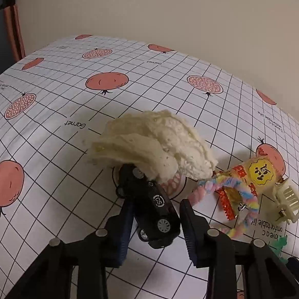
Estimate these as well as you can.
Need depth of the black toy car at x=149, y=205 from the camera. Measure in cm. 10.4
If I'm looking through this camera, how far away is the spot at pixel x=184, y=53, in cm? 35.8
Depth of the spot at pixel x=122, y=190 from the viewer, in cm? 12.9
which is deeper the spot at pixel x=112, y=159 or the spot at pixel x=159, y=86 spot at pixel x=159, y=86
